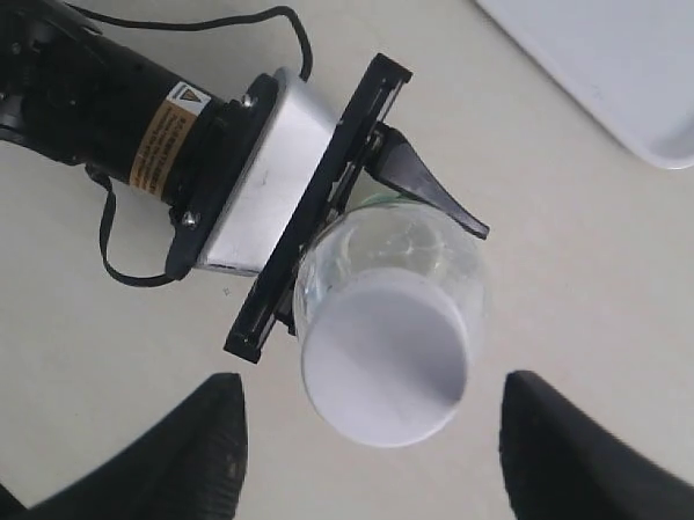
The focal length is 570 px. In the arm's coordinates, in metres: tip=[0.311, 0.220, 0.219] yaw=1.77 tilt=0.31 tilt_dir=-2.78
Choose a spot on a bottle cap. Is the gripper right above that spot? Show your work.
Bottle cap: at (387, 361)
Spot straight below the gripper: (378, 390)
Error right in the picture ≈ 0.002 m
Error up in the picture ≈ 0.007 m
Picture right, in the arm's axes = (cos(yaw), sin(yaw)) = (cos(1.77), sin(1.77)) = (-0.198, 0.980)
Picture up, in the arm's axes = (-sin(yaw), cos(yaw)) = (-0.980, -0.198)
Move = error right × picture right + error up × picture up = 0.002 × (-0.198, 0.980) + 0.007 × (-0.980, -0.198) = (-0.007, 0.001) m
Goal = tip + move = (0.311, 0.220) + (-0.007, 0.001) = (0.304, 0.221) m
Distance to move = √((-0.007)² + 0.001²) = 0.007 m
Lined up (within 0.02 m)? 0.007 < 0.02, so yes
